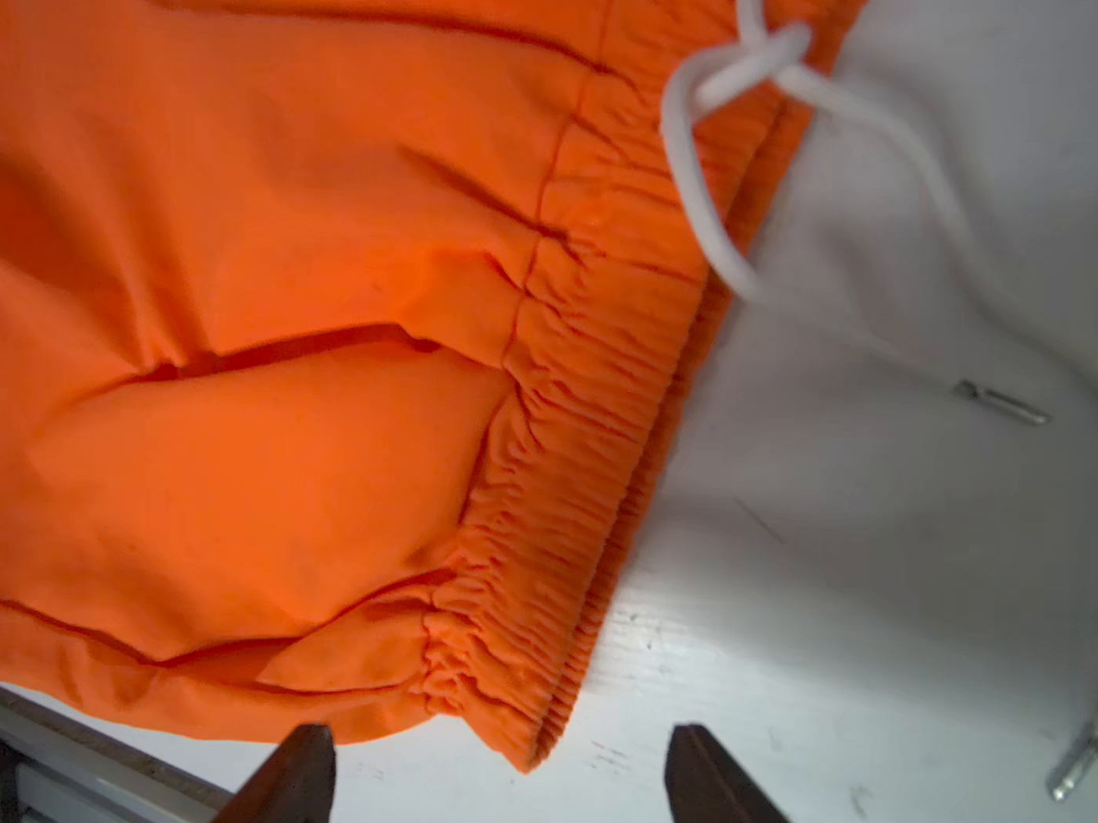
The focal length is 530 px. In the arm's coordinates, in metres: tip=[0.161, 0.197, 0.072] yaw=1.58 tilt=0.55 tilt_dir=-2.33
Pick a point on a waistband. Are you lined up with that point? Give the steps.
Waistband: at (580, 475)
Going straight down, the gripper lands at: (578, 628)
Error right in the picture ≈ 0.000 m
Error up in the picture ≈ 0.040 m
Picture right, in the arm's axes = (cos(yaw), sin(yaw)) = (cos(1.58), sin(1.58)) = (-0.009, 1.000)
Picture up, in the arm's axes = (-sin(yaw), cos(yaw)) = (-1.000, -0.009)
Move = error right · picture right + error up · picture up = 0.000 · (-0.009, 1.000) + 0.040 · (-1.000, -0.009) = (-0.040, 0.000) m
New position = tip + move = (0.161, 0.197) + (-0.040, 0.000) = (0.121, 0.197) m
Length of the move = √((-0.040)² + 0.000²) = 0.040 m
Lined up (within 0.02 m)? 0.040 ≥ 0.02, so no
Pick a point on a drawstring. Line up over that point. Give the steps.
Drawstring: at (694, 190)
Going straight down, the gripper lands at: (578, 628)
Error right in the picture ≈ 0.027 m
Error up in the picture ≈ 0.103 m
Picture right, in the arm's axes = (cos(yaw), sin(yaw)) = (cos(1.58), sin(1.58)) = (-0.009, 1.000)
Picture up, in the arm's axes = (-sin(yaw), cos(yaw)) = (-1.000, -0.009)
Move = error right · picture right + error up · picture up = 0.027 · (-0.009, 1.000) + 0.103 · (-1.000, -0.009) = (-0.103, 0.026) m
New position = tip + move = (0.161, 0.197) + (-0.103, 0.026) = (0.058, 0.223) m
Length of the move = √((-0.103)² + 0.026²) = 0.106 m
Lined up to begin with (within 0.02 m)? 0.106 ≥ 0.02, so no
